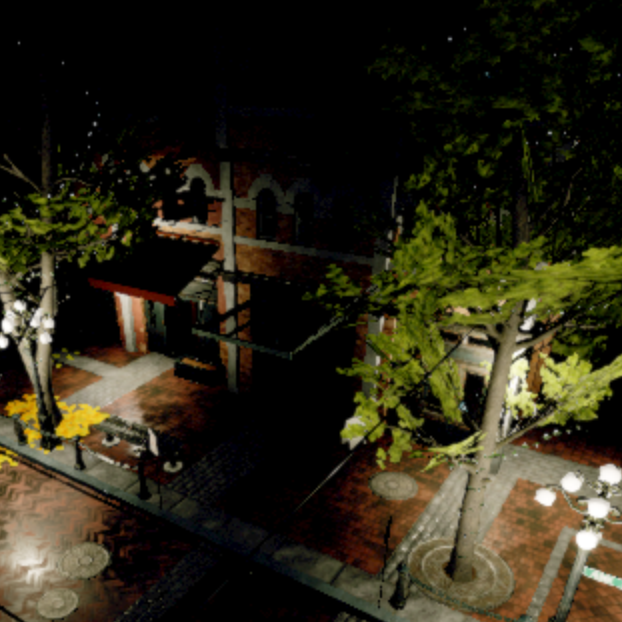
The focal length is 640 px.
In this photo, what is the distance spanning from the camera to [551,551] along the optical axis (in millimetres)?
12005

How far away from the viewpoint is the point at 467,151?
7.57m

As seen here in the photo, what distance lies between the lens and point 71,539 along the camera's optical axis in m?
11.7

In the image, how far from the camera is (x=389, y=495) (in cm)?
1333

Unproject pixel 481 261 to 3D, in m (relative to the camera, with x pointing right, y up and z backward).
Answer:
(1.83, 0.47, -7.63)

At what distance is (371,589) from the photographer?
1077 centimetres

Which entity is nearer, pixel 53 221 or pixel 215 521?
pixel 215 521

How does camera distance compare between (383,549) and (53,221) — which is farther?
(53,221)

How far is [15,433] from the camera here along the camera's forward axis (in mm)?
15111

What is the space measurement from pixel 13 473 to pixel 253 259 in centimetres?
767

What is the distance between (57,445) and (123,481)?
92.0 inches

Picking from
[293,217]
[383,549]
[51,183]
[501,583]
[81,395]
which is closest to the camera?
[501,583]

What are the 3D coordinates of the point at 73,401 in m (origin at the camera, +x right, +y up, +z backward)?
(-6.51, -2.44, -16.73)

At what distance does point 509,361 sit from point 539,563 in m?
4.46

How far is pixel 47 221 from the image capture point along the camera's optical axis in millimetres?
13546

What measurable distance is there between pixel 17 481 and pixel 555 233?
11704 millimetres

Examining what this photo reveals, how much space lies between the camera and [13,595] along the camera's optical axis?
33.7ft

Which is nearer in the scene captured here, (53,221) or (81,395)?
(53,221)

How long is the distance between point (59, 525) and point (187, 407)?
5219 millimetres

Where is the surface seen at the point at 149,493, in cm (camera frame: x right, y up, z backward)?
(-344, -385, -1286)

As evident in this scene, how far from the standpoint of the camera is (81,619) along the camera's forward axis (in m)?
9.86

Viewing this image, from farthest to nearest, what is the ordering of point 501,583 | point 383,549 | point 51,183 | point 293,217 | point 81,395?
point 81,395
point 293,217
point 51,183
point 383,549
point 501,583

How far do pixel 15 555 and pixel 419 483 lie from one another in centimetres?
855
